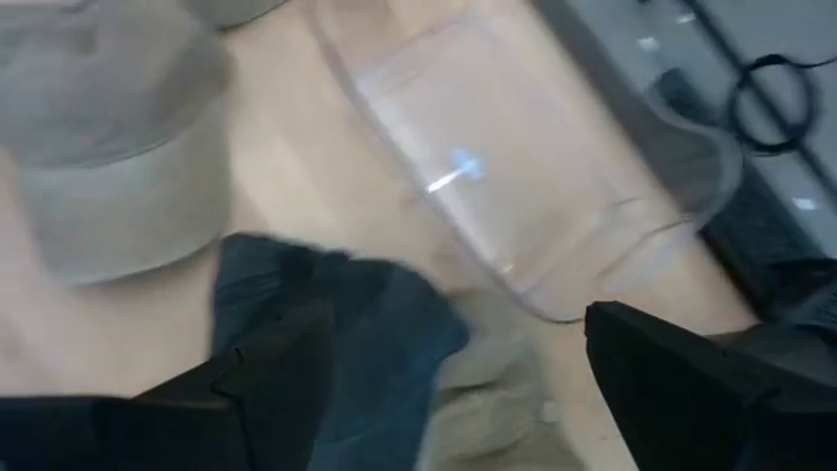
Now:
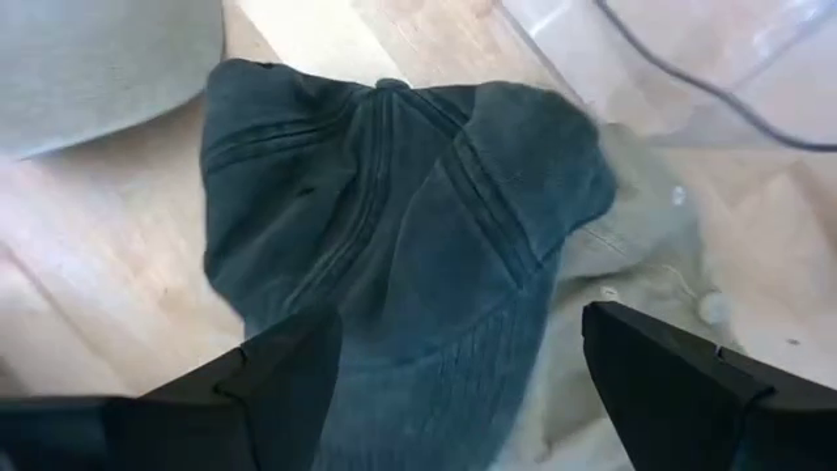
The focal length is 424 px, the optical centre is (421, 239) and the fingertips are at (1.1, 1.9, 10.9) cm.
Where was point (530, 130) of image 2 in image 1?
[418, 303]
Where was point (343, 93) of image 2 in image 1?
[308, 256]
